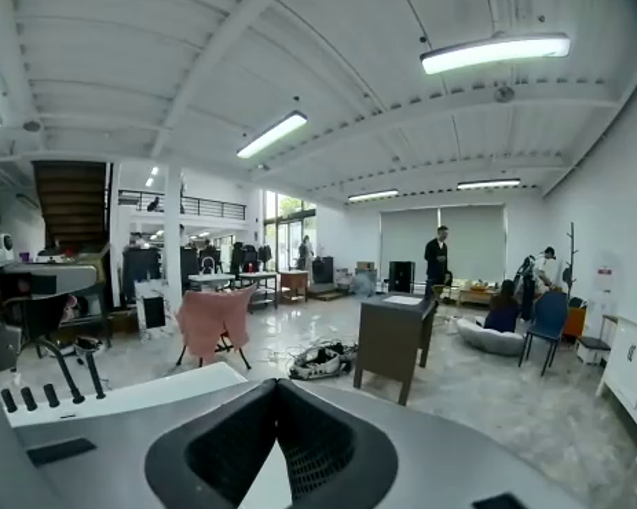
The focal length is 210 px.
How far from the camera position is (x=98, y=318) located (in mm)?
1715

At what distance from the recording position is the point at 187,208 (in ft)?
16.233

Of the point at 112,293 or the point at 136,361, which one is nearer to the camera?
the point at 136,361

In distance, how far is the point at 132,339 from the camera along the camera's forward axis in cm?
200.6

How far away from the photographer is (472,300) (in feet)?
14.656

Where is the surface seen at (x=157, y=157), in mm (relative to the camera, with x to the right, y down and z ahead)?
(-2444, -1632, 2582)

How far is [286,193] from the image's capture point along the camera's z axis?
483.0 cm

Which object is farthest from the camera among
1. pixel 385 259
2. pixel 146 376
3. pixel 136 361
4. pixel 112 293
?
pixel 385 259

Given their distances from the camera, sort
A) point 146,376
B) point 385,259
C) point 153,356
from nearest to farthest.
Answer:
point 146,376, point 153,356, point 385,259

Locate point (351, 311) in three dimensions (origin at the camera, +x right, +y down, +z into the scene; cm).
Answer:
(69.6, 115.4, 419.1)

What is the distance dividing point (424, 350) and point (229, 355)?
6.986 feet

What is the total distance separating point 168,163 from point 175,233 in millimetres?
1177

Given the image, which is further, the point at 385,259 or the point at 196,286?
the point at 385,259

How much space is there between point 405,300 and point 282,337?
5.659 feet

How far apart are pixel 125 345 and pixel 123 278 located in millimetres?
1228

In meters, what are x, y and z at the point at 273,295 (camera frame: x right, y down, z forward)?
(-1.042, 0.936, 4.669)

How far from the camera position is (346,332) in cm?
300.4

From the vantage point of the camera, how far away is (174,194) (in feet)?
9.460

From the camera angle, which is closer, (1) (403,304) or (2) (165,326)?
(1) (403,304)

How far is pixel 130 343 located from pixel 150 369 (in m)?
0.888

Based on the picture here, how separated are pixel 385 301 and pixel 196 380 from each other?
1470 millimetres

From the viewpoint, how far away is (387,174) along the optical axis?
430.3 centimetres

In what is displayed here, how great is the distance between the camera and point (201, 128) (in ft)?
7.748
